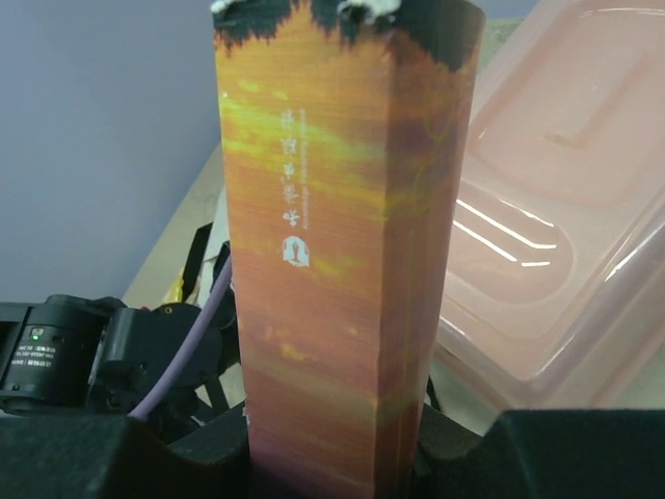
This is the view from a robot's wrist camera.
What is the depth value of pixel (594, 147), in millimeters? The camera is 289 millimeters from pixel (594, 147).
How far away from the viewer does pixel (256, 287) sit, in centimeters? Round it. Its depth is about 6 centimeters.
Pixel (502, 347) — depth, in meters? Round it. Roughly 0.26 meters from the viewpoint.
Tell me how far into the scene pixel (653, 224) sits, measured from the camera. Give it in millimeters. Somewhere near 250 millimeters.
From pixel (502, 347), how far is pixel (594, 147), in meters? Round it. It's about 0.15 meters.
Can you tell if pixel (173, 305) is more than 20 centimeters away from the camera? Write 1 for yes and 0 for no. 1
